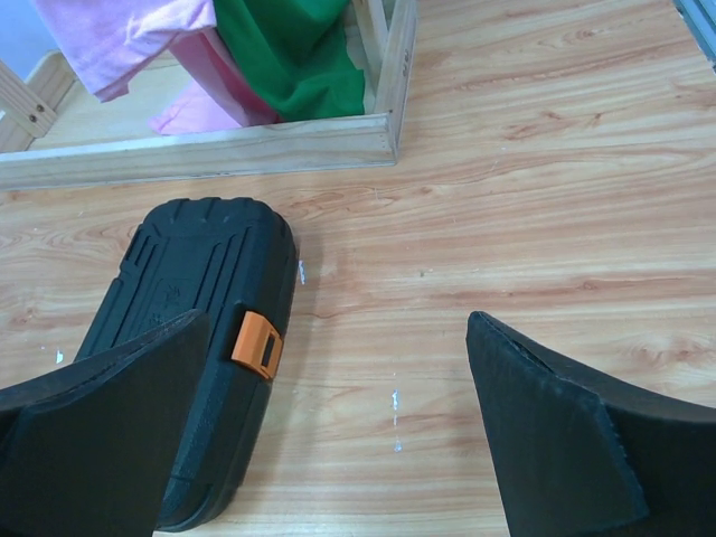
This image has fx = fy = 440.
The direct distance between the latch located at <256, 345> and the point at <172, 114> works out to 15.4 inches.
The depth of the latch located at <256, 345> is 12.1 inches.
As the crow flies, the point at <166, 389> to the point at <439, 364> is 9.2 inches.
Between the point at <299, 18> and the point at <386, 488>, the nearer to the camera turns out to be the point at <386, 488>.
